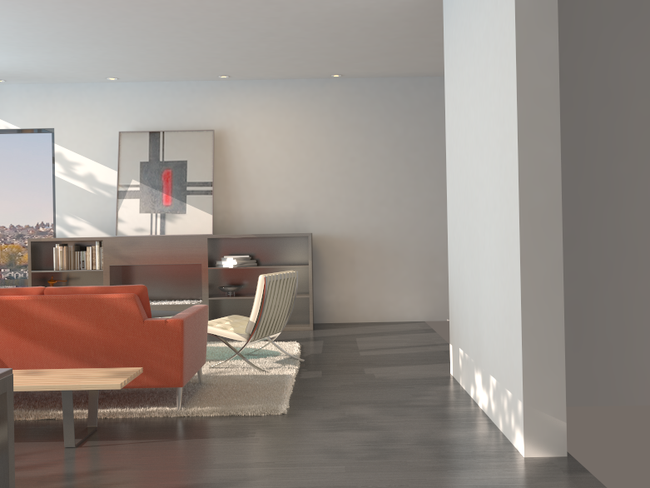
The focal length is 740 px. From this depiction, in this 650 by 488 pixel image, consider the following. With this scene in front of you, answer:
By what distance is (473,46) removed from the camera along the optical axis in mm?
4816

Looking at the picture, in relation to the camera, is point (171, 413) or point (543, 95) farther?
point (171, 413)

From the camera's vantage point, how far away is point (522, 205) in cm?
376

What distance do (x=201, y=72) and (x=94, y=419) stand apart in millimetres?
5486

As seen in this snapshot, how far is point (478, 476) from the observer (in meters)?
3.50

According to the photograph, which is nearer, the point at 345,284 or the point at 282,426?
the point at 282,426

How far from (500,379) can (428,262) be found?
5.28 m

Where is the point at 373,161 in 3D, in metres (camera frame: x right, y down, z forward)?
(0.62, -1.07, 9.48)

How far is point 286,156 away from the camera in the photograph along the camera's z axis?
9483mm

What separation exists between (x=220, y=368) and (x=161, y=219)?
3.47 m

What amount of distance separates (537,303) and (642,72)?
2007mm

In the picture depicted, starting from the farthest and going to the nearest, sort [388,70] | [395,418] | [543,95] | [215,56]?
[388,70], [215,56], [395,418], [543,95]

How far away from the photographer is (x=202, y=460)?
12.6 ft

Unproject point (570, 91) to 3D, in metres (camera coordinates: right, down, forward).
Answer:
(1.60, -1.00, 4.79)

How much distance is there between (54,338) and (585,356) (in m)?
3.42

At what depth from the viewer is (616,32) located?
478 cm

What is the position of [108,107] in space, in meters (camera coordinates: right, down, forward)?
(-2.79, -1.76, 9.48)

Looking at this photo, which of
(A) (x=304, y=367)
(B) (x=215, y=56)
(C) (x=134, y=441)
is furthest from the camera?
(B) (x=215, y=56)

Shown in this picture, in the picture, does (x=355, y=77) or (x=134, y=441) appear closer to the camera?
(x=134, y=441)

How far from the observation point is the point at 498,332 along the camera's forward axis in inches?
168

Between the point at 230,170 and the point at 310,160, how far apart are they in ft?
3.40

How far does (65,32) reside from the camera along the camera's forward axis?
7.12m

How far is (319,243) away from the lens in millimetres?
9500
